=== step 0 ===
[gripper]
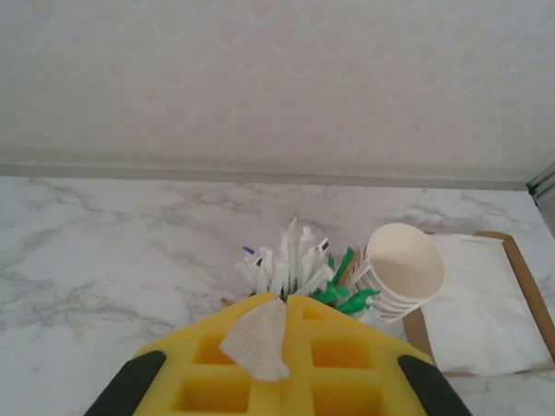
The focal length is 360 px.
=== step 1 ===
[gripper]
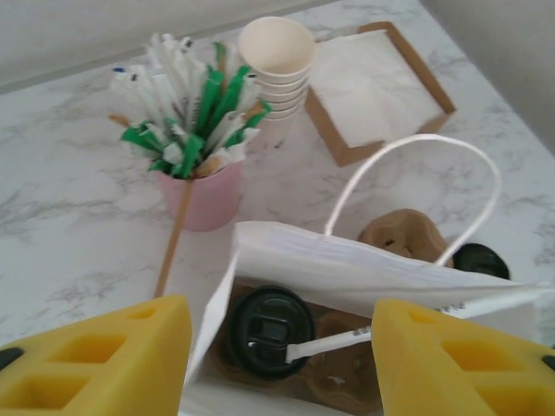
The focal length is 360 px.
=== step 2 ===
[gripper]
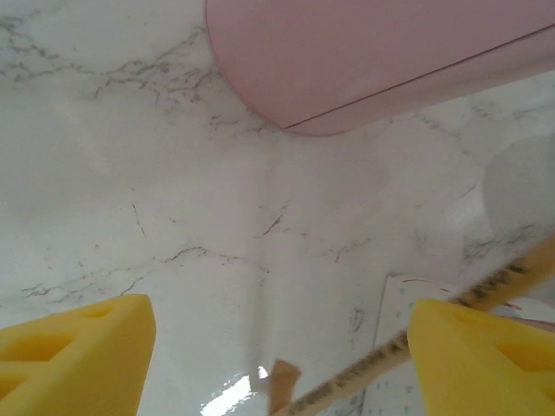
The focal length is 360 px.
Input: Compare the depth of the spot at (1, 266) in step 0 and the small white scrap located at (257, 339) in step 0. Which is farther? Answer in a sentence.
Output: Between the small white scrap located at (257, 339) in step 0 and the spot at (1, 266) in step 0, the one that lies farther from the camera is the spot at (1, 266) in step 0.
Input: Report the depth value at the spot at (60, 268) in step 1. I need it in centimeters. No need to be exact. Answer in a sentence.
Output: Relative to the camera, the spot at (60, 268) in step 1 sits at a depth of 46 centimeters.
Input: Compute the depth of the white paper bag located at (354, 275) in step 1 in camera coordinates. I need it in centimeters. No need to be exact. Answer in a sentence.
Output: The distance from the camera to the white paper bag located at (354, 275) in step 1 comes out to 29 centimeters.
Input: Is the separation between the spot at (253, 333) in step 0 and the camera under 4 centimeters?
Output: Nope
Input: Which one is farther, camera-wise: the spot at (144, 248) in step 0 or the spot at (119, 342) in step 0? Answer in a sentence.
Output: Given the spot at (144, 248) in step 0 and the spot at (119, 342) in step 0, the farther one from the lens is the spot at (144, 248) in step 0.
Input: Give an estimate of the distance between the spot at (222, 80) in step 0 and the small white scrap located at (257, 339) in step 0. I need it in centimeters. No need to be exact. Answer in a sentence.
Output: Taking depth into account, the spot at (222, 80) in step 0 and the small white scrap located at (257, 339) in step 0 are 45 centimeters apart.
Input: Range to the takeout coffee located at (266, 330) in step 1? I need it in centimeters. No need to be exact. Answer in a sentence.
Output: The z-distance from the camera to the takeout coffee located at (266, 330) in step 1 is 34 centimeters.
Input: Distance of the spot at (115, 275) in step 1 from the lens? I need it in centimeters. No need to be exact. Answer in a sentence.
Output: Relative to the camera, the spot at (115, 275) in step 1 sits at a depth of 47 centimeters.
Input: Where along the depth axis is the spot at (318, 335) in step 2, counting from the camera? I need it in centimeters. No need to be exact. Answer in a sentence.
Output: The picture puts the spot at (318, 335) in step 2 at a depth of 19 centimeters.
